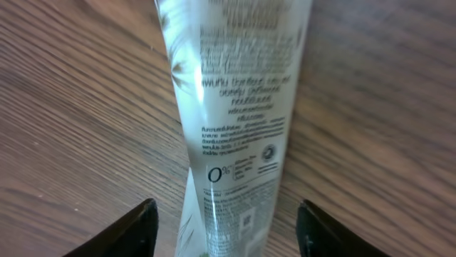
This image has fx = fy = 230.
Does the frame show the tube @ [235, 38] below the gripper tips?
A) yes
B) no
B)
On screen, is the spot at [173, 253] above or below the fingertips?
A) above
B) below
B)
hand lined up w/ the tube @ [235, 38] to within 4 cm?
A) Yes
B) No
B)
